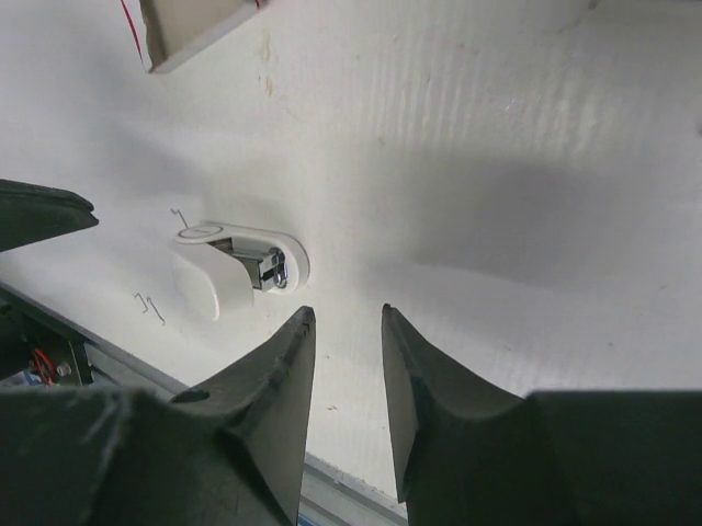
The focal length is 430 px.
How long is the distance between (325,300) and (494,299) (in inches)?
3.00

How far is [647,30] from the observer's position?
0.350 feet

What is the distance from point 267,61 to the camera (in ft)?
0.557

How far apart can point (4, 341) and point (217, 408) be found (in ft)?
1.432

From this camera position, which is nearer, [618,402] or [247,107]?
[618,402]

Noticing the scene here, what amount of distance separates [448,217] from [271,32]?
0.099 meters

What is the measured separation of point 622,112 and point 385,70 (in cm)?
7.4

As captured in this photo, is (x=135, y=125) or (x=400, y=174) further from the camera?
(x=135, y=125)

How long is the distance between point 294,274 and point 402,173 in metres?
0.069

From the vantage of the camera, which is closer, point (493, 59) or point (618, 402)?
point (618, 402)

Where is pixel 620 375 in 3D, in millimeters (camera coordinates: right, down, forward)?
(86, 35, 137)

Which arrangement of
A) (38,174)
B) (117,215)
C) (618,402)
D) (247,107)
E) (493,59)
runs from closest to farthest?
(618,402), (493,59), (247,107), (117,215), (38,174)

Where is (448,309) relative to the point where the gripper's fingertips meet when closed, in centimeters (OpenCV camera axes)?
(3.8, -0.1, 1.3)

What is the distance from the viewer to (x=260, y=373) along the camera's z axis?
88 millimetres

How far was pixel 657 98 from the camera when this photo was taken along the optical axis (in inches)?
4.32

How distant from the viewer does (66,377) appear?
0.386 m

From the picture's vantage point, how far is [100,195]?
0.879ft

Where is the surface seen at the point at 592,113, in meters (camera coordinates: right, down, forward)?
(0.067, -0.043, 0.118)

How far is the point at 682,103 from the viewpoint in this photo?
0.107 metres

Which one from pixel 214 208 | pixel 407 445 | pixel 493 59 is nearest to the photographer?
pixel 407 445

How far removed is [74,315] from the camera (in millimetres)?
348

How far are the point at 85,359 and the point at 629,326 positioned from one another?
0.405 metres

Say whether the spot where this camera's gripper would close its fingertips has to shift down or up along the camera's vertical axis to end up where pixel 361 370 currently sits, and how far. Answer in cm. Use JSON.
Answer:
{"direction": "down", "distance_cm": 3.1}

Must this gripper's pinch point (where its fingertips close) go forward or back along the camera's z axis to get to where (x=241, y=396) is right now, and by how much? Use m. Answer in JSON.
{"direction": "back", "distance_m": 0.075}

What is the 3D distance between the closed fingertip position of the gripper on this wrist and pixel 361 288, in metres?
0.033

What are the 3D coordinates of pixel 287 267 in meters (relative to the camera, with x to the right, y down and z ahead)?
(-0.029, 0.001, 0.194)

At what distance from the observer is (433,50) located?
135mm
